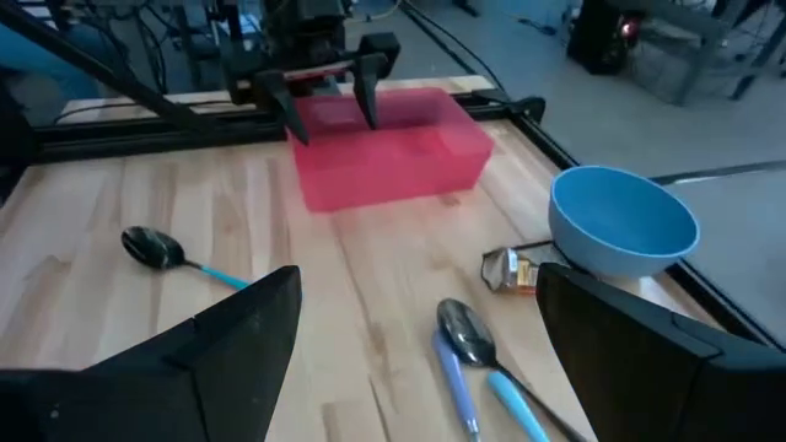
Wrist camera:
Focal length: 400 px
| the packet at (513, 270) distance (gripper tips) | 32 centimeters |
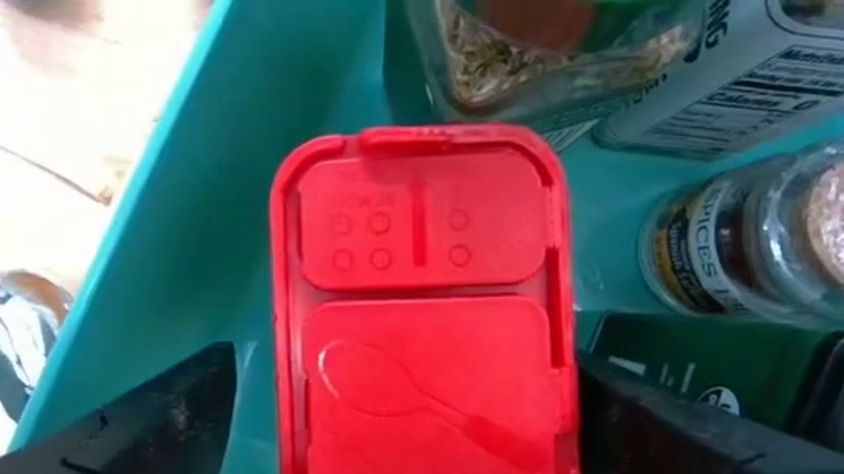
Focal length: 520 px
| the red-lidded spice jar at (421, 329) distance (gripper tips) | 3 centimeters |
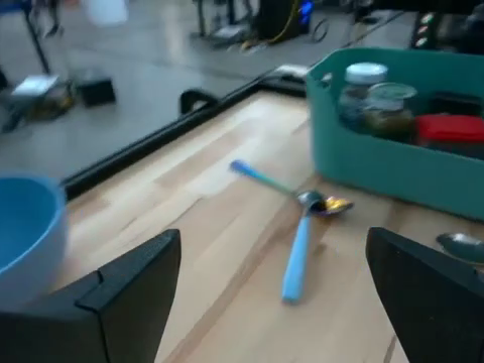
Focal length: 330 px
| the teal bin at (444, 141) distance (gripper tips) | 29 centimeters |
